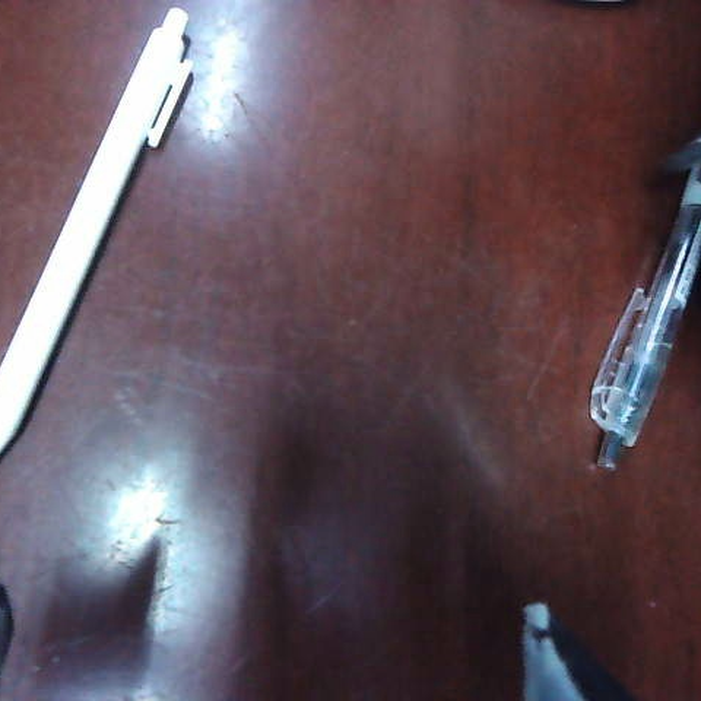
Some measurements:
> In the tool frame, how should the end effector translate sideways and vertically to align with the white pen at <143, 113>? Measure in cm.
The alignment correction needed for the white pen at <143, 113> in the gripper frame is 4.7 cm left and 4.6 cm up.
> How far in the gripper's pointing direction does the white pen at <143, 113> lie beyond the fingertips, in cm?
Around 14.0 cm forward.
